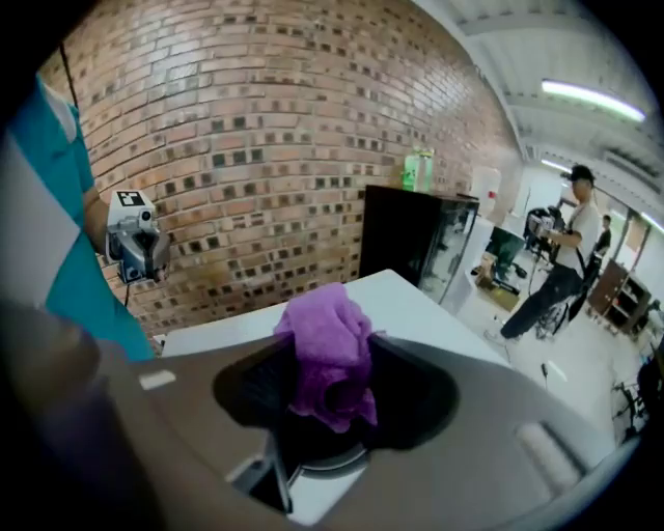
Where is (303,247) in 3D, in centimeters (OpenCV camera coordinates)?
(-14.7, -5.9, 73.3)

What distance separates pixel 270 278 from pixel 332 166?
588mm

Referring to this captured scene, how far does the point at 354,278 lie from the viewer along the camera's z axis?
1003 millimetres

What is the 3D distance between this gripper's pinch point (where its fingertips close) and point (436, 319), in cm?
43.0

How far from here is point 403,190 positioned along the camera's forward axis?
51.9cm

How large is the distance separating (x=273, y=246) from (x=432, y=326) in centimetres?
65.9

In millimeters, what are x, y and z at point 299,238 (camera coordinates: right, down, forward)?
(-160, -99, 700)

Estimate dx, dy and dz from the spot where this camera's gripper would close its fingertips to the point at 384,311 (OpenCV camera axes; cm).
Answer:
(15.2, 9.8, 32.4)

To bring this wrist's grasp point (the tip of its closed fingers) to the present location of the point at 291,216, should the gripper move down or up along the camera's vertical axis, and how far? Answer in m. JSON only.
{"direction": "up", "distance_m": 0.236}

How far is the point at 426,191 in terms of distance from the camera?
20.48 inches

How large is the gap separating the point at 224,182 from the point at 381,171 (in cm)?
69.5

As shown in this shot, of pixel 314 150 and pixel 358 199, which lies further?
pixel 358 199

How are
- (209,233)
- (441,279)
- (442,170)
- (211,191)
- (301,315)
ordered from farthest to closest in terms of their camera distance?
(442,170) → (441,279) → (209,233) → (211,191) → (301,315)

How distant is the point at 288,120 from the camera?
0.446 meters

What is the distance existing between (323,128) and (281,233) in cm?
46.8

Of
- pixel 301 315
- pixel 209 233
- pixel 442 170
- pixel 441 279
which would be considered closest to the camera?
pixel 301 315

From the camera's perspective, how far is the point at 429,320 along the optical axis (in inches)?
15.34

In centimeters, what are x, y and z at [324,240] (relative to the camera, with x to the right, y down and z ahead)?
(-5.0, -9.7, 76.5)

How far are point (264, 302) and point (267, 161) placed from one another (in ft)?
2.192

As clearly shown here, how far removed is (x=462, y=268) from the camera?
1.184m

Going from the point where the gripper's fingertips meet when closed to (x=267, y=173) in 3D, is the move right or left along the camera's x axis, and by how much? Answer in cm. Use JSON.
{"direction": "left", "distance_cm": 24.2}

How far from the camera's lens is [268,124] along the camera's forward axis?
1.398 feet

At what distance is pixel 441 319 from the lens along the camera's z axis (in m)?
0.388

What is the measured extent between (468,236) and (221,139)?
107.9cm

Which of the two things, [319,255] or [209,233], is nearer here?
[209,233]

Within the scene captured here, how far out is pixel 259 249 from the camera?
64.2cm

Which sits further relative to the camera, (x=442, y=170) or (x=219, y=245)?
(x=442, y=170)
